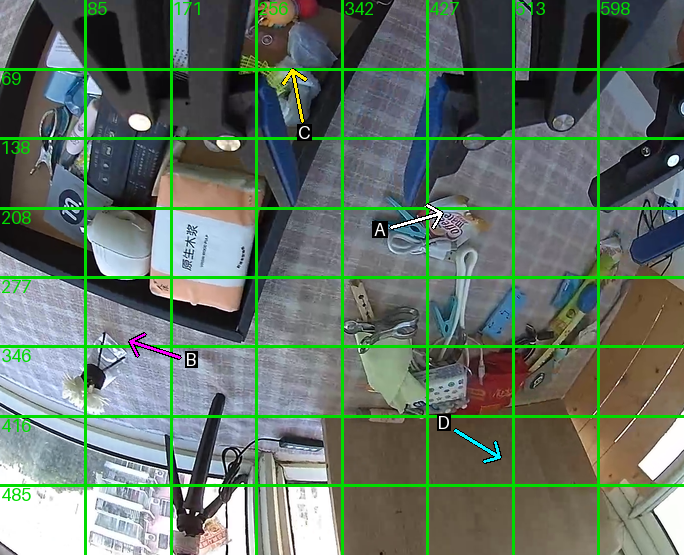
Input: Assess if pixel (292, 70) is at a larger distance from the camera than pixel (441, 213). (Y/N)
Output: N
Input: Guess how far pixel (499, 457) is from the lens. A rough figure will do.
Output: 40 cm
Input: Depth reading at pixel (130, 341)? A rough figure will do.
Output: 30 cm
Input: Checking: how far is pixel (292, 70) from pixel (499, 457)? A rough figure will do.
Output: 58 cm
